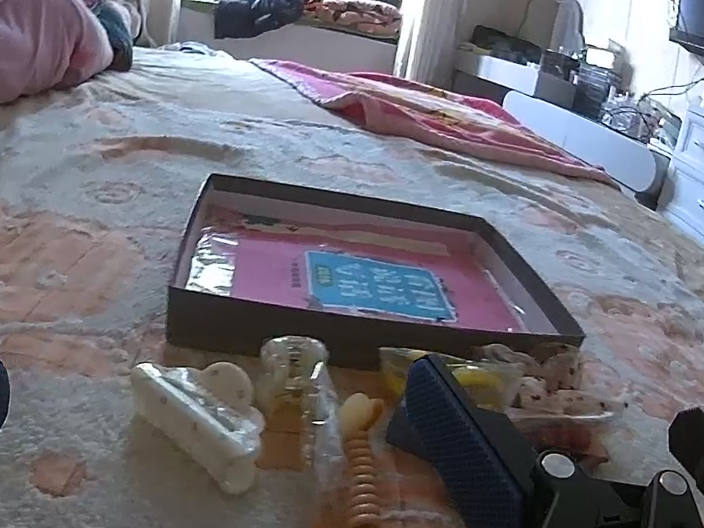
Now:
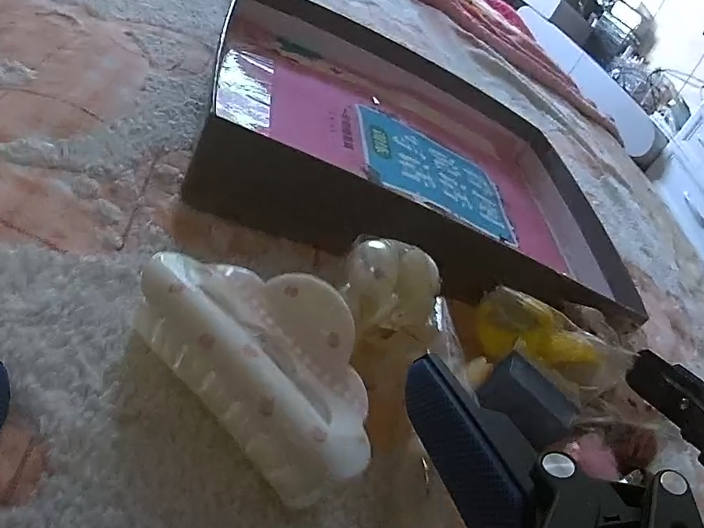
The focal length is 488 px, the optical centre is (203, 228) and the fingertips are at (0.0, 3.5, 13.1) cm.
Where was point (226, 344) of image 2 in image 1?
[173, 401]
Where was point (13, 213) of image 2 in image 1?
[62, 360]
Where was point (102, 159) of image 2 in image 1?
[114, 325]
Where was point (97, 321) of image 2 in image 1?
[114, 409]
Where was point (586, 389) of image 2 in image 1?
[488, 403]
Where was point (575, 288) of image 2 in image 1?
[501, 335]
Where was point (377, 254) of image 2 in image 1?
[276, 345]
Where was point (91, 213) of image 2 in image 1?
[110, 356]
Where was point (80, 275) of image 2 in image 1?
[103, 388]
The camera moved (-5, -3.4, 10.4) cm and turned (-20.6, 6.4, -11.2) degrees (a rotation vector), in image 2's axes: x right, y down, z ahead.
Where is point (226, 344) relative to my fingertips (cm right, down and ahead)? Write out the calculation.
Same point in image 1: (173, 401)
Lens distortion: too large to triangulate
Estimated depth: about 11.6 cm
Right of the camera = (x - centre x) * depth / focal length = (226 - 203) * 11.6 / 488 = 0.5 cm
Down from the camera = (y - centre y) * depth / focal length = (344 - 228) * 11.6 / 488 = 2.8 cm
From the fingertips = (right, down, depth) - fingertips = (0.5, 2.8, 11.6) - (0.0, 3.5, 13.1) = (0.5, -0.7, -1.5) cm
Between the fingers? maybe
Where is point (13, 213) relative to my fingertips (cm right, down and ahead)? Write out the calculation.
Same point in image 1: (62, 360)
Lens distortion: too large to triangulate
Estimated depth: about 15.5 cm
Right of the camera: about -6.4 cm
Down from the camera: about -0.5 cm
From the fingertips = (right, down, depth) - fingertips = (-6.4, -0.5, 15.5) - (0.0, 3.5, 13.1) = (-6.4, -4.0, 2.4) cm
Between the fingers? no
